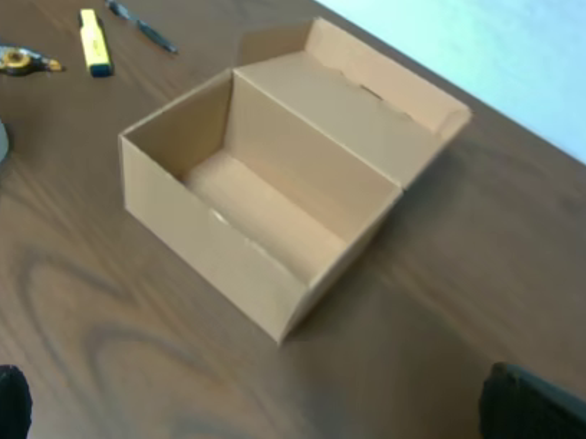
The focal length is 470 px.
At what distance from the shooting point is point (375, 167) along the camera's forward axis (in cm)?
39.9

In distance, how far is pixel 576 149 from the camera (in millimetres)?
633

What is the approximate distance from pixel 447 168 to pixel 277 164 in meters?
0.22

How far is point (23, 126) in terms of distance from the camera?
46.3 cm

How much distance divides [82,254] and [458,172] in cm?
42.2

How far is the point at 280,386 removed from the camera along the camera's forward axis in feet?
1.22

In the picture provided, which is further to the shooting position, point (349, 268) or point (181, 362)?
point (349, 268)

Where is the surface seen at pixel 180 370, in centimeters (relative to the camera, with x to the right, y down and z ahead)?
(-8.9, 12.0, 35.9)

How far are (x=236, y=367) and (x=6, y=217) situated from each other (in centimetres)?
24.8

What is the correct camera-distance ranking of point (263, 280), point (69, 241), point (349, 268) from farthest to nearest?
point (349, 268)
point (69, 241)
point (263, 280)

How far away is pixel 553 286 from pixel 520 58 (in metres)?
0.30

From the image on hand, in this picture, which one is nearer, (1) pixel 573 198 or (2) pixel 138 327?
(2) pixel 138 327

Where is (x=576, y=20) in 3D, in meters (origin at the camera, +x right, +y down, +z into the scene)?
(0.320, -0.225, 0.562)

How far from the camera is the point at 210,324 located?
0.39 m

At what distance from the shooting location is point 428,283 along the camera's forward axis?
463 millimetres

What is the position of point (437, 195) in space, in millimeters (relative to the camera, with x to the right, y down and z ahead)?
(158, -26, 534)

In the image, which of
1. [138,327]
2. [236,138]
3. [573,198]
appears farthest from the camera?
[573,198]

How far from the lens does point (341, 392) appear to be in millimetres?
379

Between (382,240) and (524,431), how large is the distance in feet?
1.33

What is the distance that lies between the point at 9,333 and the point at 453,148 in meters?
0.51

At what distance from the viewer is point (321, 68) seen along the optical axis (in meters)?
0.49

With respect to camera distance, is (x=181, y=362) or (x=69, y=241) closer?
(x=181, y=362)

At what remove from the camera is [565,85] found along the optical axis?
60.2 cm
